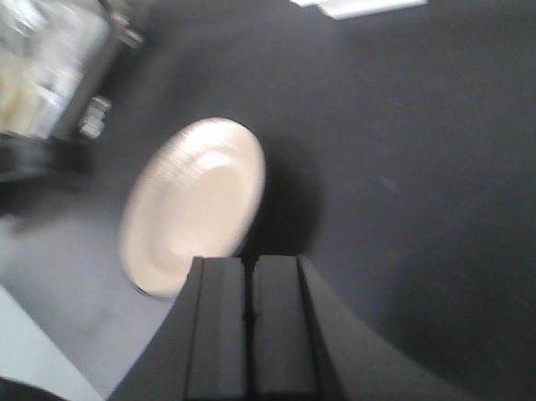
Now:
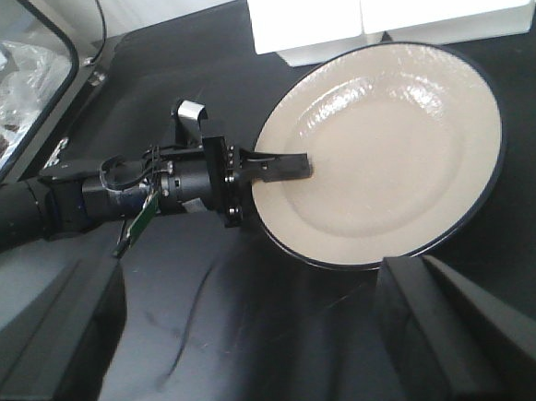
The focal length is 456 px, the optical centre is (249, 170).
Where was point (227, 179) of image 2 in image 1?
moved
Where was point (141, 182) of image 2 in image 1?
moved
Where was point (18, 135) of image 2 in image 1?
[54, 94]
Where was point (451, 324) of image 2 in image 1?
on the gripper
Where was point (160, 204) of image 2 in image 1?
moved
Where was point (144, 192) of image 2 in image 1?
moved
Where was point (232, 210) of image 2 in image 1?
moved
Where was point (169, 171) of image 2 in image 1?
moved
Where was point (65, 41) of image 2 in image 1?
out of view
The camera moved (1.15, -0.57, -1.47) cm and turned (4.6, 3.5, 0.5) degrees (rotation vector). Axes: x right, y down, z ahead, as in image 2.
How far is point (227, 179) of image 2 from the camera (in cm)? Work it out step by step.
In image 1: it moved, so can't triangulate
Depth ≈ 39.2 cm
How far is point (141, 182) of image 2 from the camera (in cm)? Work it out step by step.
In image 1: it moved, so can't triangulate
Depth ≈ 39.9 cm
